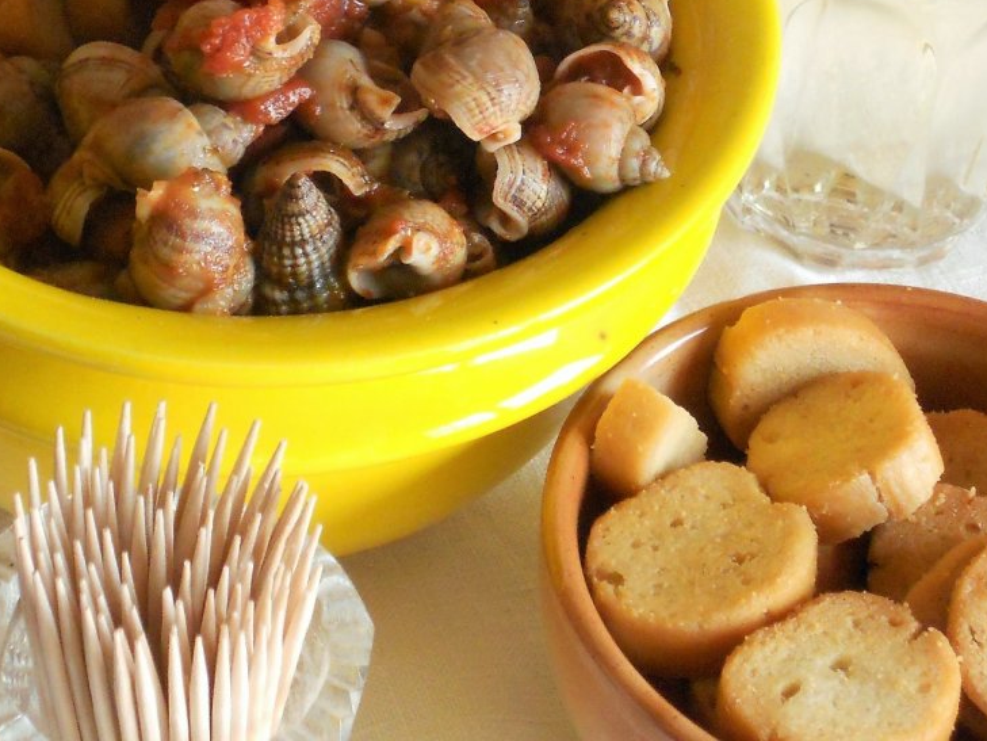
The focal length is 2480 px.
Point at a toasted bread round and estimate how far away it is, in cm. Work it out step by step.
Location: (696, 566)
Edges: (600, 612), (807, 514)
Span in the image = √((807 - 600)² + (612 - 514)²) = 229 px
Physical span ≈ 3.6 cm
Depth = focal length × physical span / span in the image = 2480 × 3.6 / 229 = 39.0 cm
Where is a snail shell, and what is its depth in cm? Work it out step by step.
Location: (126, 159)
Edges: (50, 203), (195, 118)
Span in the image = √((195 - 50)² + (203 - 118)²) = 168 px
Physical span ≈ 2.8 cm
Depth = focal length × physical span / span in the image = 2480 × 2.8 / 168 = 41.3 cm
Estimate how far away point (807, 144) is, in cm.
49.3
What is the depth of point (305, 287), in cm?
40.1
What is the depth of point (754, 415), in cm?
41.9
